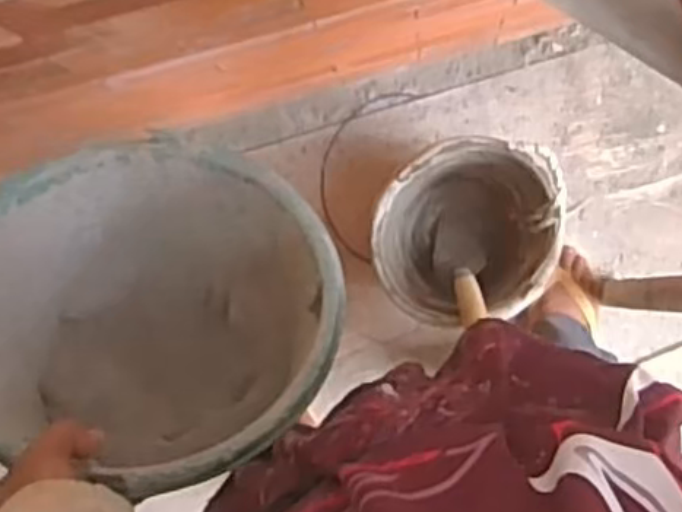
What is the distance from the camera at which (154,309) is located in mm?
821

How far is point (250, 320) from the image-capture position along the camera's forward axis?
0.79 metres

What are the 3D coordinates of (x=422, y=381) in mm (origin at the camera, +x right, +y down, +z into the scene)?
(54, 82, 615)

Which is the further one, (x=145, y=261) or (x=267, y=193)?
(x=145, y=261)

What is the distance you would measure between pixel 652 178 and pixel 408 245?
378mm

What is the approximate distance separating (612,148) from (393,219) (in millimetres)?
362

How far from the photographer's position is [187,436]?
742 millimetres

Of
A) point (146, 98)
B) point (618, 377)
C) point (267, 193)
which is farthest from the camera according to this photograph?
point (146, 98)

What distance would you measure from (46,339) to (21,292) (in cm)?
5.0

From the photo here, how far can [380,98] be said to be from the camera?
4.647ft

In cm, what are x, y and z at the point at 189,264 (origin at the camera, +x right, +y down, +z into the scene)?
(-12.6, 0.7, 82.6)

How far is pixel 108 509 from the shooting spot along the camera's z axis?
0.55 meters

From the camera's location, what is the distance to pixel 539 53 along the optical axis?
137.2 centimetres

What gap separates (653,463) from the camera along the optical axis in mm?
398

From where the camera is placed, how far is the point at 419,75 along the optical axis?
139.4cm

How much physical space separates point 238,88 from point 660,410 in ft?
2.67

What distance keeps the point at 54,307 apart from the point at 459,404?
0.37m

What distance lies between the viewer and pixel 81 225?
0.77m

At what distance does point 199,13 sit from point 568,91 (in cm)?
68.1

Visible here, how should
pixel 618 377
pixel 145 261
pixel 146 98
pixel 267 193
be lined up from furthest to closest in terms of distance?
pixel 146 98 > pixel 145 261 > pixel 267 193 > pixel 618 377

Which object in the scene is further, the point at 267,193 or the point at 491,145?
the point at 491,145

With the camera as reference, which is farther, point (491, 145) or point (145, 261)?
point (491, 145)

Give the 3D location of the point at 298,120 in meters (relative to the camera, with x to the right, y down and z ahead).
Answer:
(-0.061, -0.204, 1.434)
